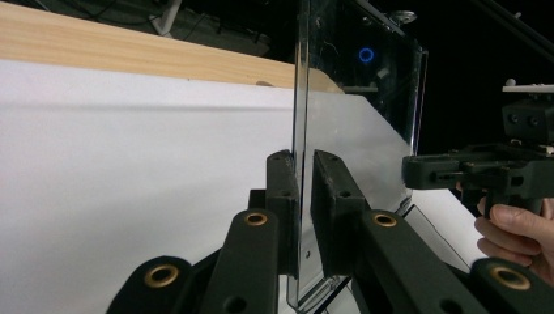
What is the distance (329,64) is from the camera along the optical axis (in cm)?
13.6

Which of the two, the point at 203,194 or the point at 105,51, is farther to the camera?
the point at 105,51

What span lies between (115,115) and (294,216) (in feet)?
0.500

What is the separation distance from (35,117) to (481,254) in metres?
0.496

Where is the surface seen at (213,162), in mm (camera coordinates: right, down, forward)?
(-46, 4, 204)

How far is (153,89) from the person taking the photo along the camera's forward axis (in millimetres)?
218

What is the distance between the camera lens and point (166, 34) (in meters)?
1.601

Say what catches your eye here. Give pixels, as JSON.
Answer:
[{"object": "lid", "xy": [353, 123]}]

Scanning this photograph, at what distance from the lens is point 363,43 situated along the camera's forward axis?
0.169 metres

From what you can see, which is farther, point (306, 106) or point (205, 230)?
point (205, 230)

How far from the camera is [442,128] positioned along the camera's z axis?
1.100 m

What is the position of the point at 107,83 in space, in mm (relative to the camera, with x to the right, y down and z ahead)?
(-117, -51, 195)

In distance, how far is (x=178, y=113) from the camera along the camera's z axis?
0.711 feet

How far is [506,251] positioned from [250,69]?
350 millimetres

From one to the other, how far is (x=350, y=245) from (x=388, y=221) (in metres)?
0.013

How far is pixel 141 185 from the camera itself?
15.9 cm

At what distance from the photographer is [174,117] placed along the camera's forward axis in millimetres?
211

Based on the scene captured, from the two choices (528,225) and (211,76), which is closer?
(528,225)
